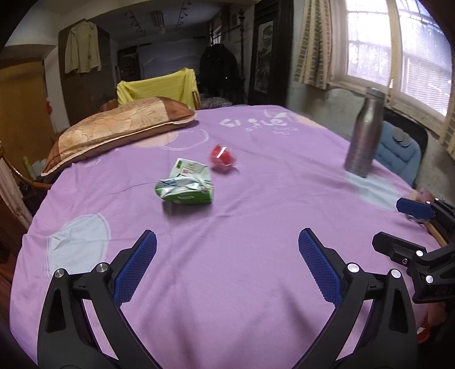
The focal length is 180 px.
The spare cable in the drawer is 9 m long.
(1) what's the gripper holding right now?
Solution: nothing
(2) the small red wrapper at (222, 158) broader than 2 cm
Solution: yes
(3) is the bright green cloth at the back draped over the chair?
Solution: The cloth draped at the back is yellow, not green.
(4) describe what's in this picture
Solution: Black gripper fingers reach over a table with a pale purple cover, with a small green and white item, a small red item and a tall grey cylinder on it, in a room with chairs and windows.
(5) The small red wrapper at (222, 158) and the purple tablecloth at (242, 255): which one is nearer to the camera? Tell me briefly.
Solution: the purple tablecloth
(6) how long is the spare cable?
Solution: 9 m
